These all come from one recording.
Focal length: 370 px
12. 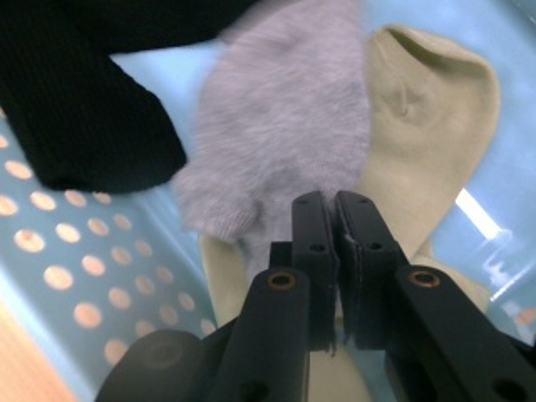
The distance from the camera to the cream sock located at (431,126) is 15 cm.
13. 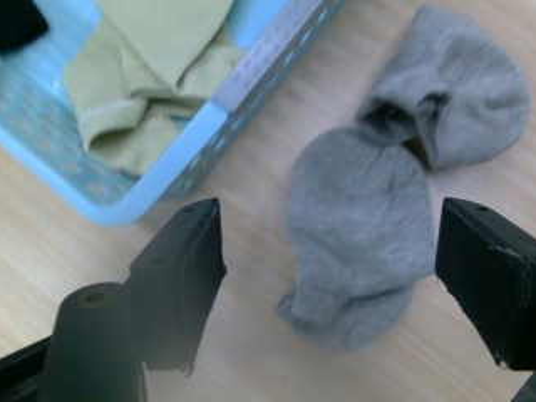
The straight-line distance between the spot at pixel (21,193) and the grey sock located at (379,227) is 23 cm.
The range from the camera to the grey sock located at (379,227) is 19 cm.
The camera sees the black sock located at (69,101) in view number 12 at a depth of 16 cm.
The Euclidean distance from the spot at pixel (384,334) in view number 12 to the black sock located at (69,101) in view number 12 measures 16 cm.
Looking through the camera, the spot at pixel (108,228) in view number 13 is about 24 cm away.
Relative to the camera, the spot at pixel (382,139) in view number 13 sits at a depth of 21 cm.
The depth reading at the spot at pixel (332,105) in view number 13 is 22 cm.
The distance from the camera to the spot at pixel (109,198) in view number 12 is 17 cm.
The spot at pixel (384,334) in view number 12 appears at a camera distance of 8 cm.
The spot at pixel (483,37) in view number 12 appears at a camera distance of 15 cm.
